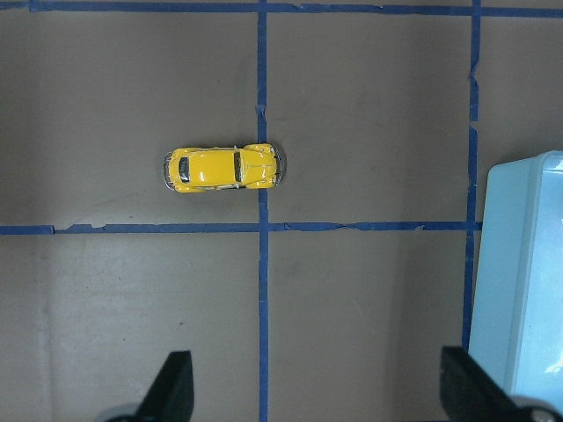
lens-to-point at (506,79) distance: 18.0 inches
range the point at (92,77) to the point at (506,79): 18.0 inches
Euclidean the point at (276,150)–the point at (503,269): 10.5 inches
